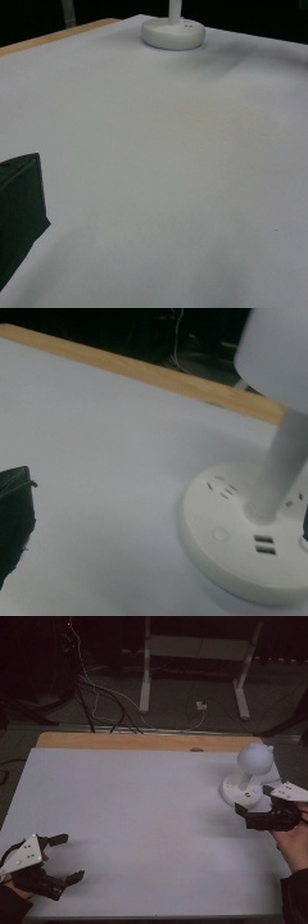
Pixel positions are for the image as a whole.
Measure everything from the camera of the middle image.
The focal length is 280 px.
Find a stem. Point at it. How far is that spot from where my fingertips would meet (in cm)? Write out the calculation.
Where the fingertips would meet: at (161, 478), depth ≈ 11.2 cm
Stem: at (283, 468), depth ≈ 17.1 cm
Ahead = object depth - fingertip depth = 17.1 - 11.2 = 5.9 cm
Right of the fingertips ≈ 8.0 cm
Down from the fingertips ≈ -0.3 cm
Total distance = √(ahead² + right² + down²) = √(5.9² + 8.0² + (-0.3)²) = 9.9 cm
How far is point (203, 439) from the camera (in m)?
0.32
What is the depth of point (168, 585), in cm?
20.2
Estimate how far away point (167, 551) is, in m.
0.22
